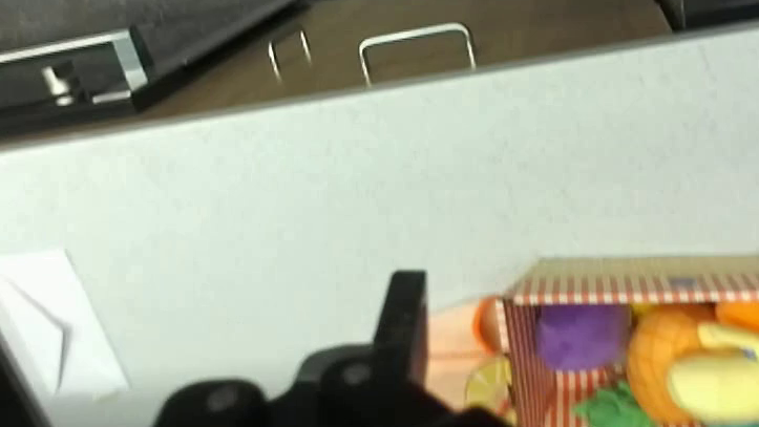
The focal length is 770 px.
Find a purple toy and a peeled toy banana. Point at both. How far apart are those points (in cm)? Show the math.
Purple toy: at (582, 335), depth ≈ 60.6 cm
Peeled toy banana: at (758, 385), depth ≈ 52.5 cm
Offset across the image ≈ 11.1 cm
Depth offset = 60.6 - 52.5 = 8.1 cm
Straight-line distance = √(offset across the image² + depth offset²) = √(11.1² + 8.1²) = 13.7 cm
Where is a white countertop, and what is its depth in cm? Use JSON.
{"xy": [280, 189], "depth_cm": 68.0}
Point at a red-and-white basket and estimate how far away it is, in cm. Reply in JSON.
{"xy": [679, 271], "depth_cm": 62.3}
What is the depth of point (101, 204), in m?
0.709
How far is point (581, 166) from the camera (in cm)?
62.9
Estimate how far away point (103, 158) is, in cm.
68.9
